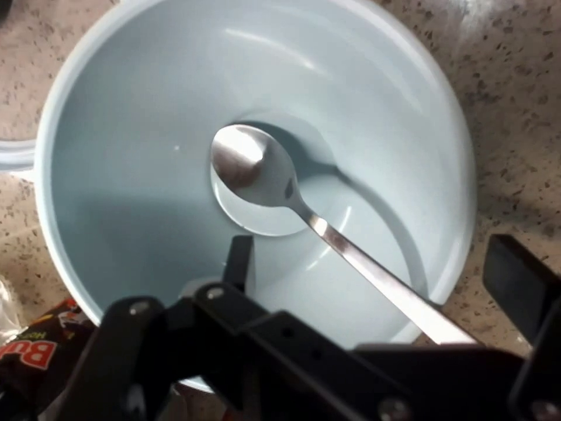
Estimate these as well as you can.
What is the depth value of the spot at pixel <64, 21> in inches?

~9.7 inches

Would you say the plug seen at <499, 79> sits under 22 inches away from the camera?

not in this picture

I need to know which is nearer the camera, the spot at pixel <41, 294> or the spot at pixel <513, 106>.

the spot at pixel <513, 106>

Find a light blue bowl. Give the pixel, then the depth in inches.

<109, 117>, 7.7 inches

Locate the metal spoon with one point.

<253, 167>

